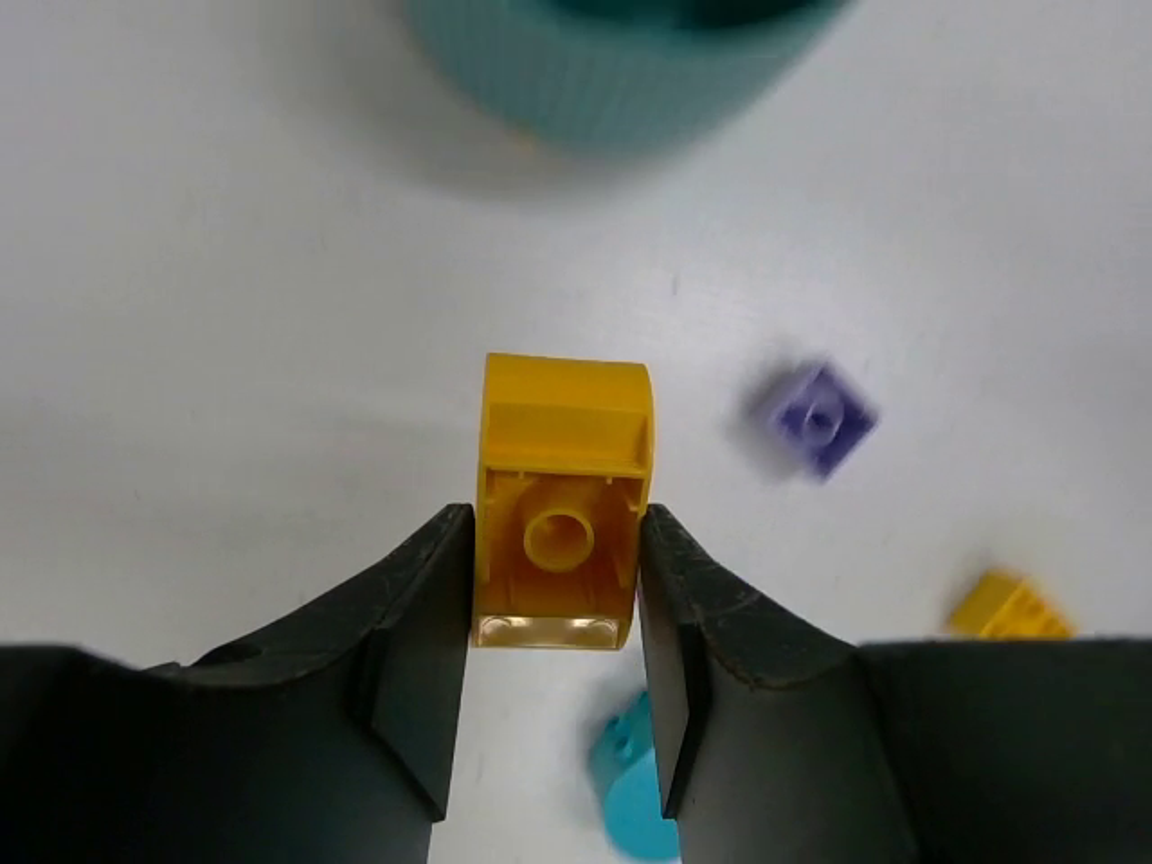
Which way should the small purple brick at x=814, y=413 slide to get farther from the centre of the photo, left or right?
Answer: right
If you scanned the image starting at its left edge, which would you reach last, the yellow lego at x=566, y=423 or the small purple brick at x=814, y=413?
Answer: the small purple brick
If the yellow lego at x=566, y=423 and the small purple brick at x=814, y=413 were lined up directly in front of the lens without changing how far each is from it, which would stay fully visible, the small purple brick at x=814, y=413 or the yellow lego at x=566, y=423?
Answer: the yellow lego
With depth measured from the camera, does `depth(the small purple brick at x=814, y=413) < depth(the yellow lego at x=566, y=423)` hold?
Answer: no
